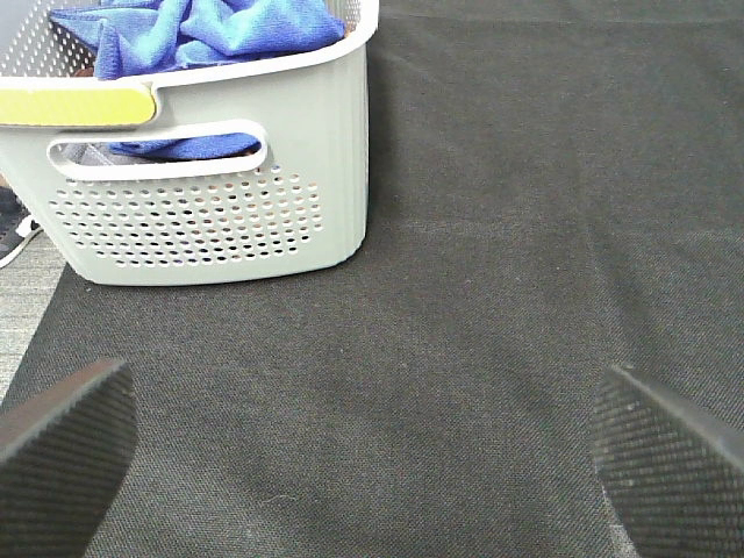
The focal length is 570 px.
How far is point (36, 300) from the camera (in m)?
0.443
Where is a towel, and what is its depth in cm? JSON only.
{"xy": [198, 29], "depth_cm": 51.0}
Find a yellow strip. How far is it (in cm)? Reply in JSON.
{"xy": [77, 105], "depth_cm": 29.2}
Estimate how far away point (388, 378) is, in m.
0.391
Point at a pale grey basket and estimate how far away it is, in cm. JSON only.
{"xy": [209, 221], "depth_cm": 38.7}
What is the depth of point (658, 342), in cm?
40.3
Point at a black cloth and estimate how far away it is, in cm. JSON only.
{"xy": [523, 234], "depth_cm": 47.1}
